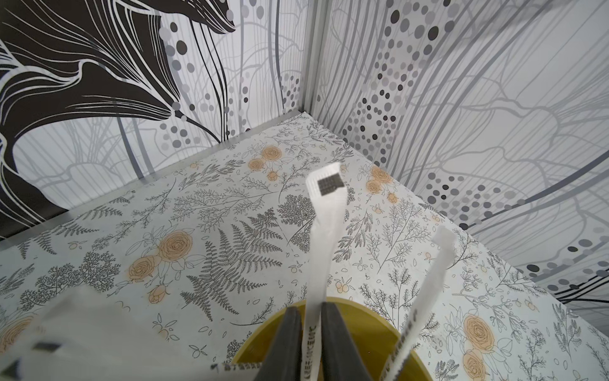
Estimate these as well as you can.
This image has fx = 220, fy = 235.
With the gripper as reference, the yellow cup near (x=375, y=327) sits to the right.
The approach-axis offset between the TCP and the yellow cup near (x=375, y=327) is 1.4 centimeters.
